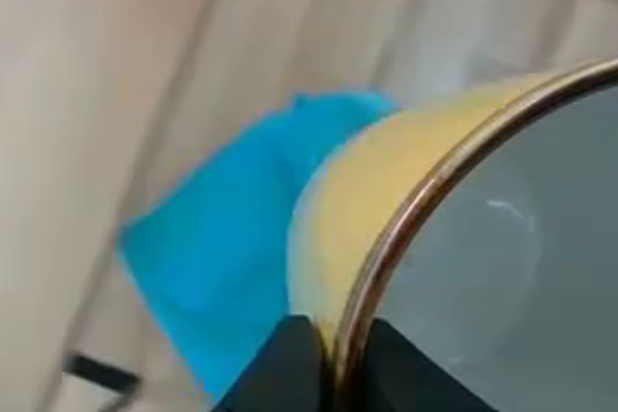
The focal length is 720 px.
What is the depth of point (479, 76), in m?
0.363
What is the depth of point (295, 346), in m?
0.092
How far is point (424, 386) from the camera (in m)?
0.080
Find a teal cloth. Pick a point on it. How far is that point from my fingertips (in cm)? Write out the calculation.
Where the fingertips would meet: pixel (345, 355), depth ≈ 11.0 cm
Teal cloth: pixel (202, 246), depth ≈ 34.7 cm
Ahead = object depth - fingertip depth = 34.7 - 11.0 = 23.7 cm
Right of the fingertips ≈ -4.7 cm
Down from the fingertips ≈ -1.1 cm
Total distance = √(ahead² + right² + down²) = √(23.7² + (-4.7)² + (-1.1)²) = 24.2 cm
